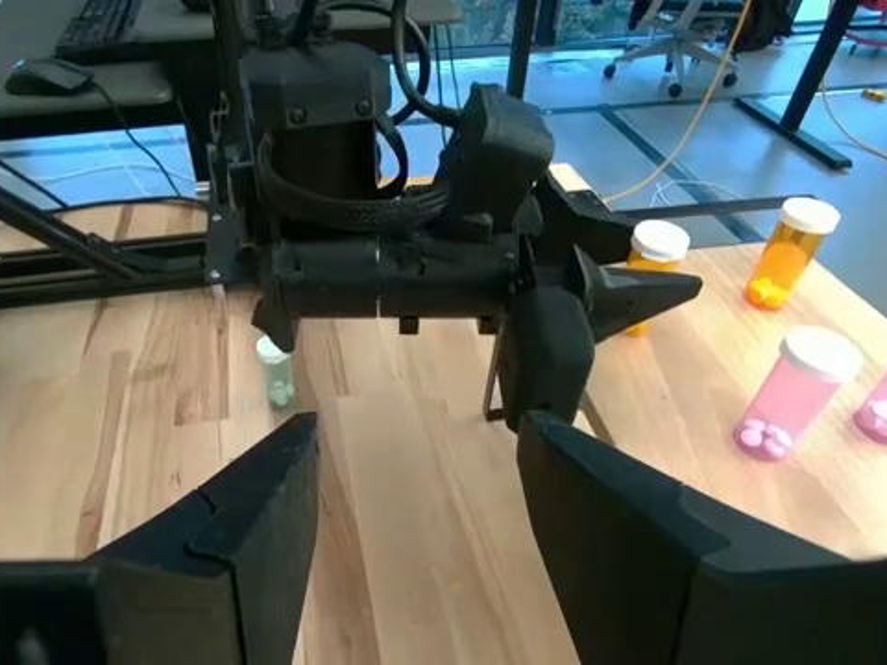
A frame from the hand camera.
(1) How should the TCP move, along its own three axes, to reach the orange bottle at x=810, y=218?
Options: left: 0.221 metres, up: 0.001 metres, forward: 0.221 metres | right: 0.221 metres, up: 0.001 metres, forward: 0.221 metres
Solution: right: 0.221 metres, up: 0.001 metres, forward: 0.221 metres
(2) What is the distance between the camera and the pink bottle at x=817, y=362?
Options: 0.803 metres | 0.436 metres | 1.479 metres | 0.237 metres
Solution: 0.237 metres
(3) I'm aiming for the pink bottle at x=817, y=362: left or right from here?
Options: left | right
Solution: right
